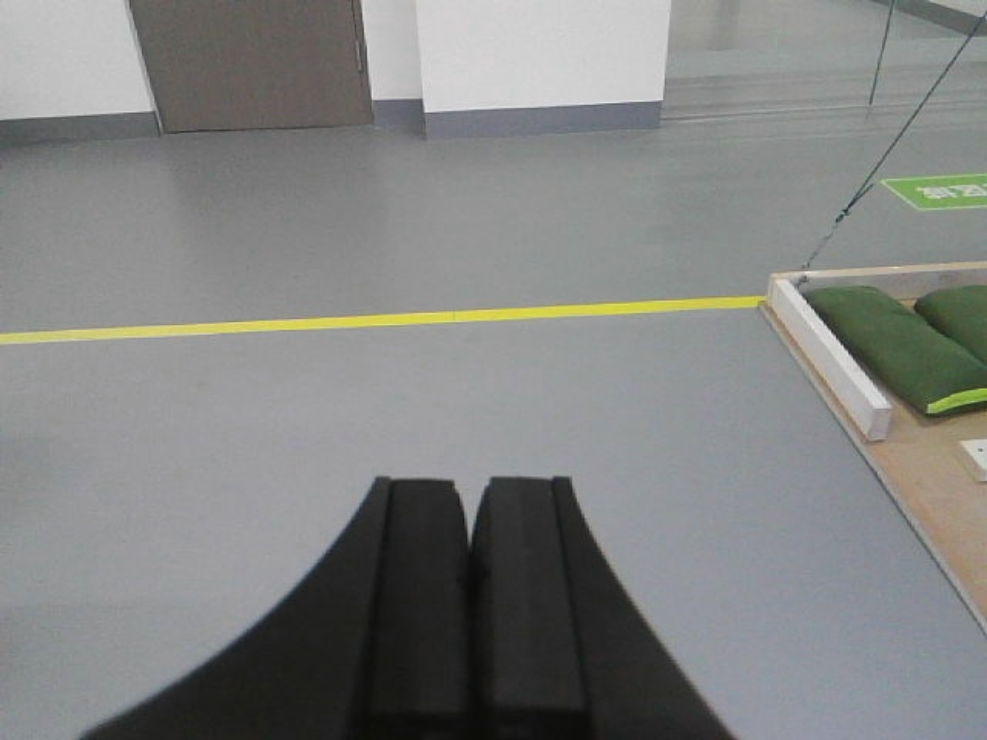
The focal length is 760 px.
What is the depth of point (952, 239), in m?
2.172
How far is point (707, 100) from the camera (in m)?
3.227
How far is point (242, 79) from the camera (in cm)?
325.0
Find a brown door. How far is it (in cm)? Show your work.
Location: (255, 60)
Opposite edges: (146, 67), (366, 59)
Apparent size = √((366 − 146)² + (67 − 59)²) = 220 px
Real size ≈ 91.7 cm
Depth = focal length × real size / apparent size = 760 × 91.7 / 220 = 316.8 cm
